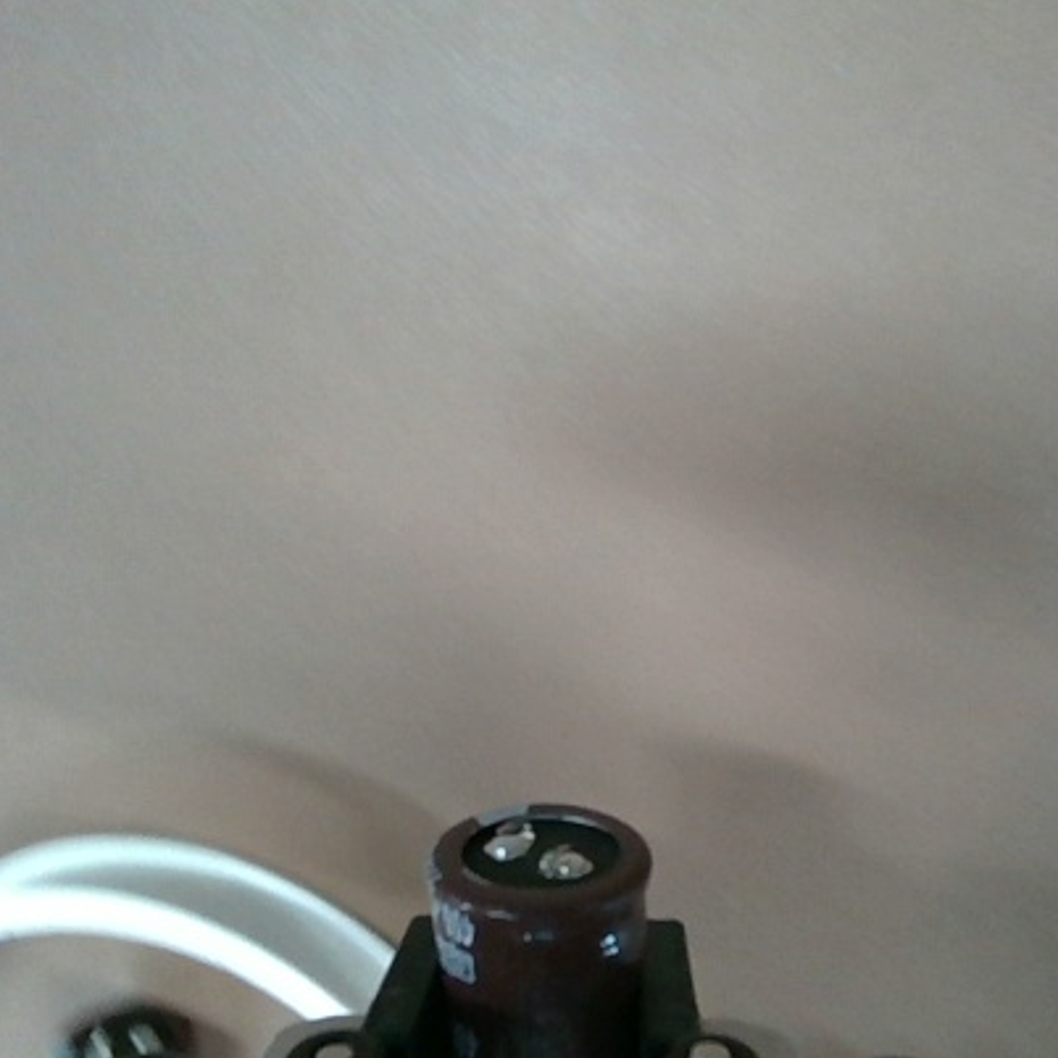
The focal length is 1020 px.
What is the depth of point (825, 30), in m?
0.156
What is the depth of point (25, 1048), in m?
0.256
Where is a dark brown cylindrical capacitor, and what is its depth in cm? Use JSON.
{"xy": [538, 885], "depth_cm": 13.0}
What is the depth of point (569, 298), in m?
0.176
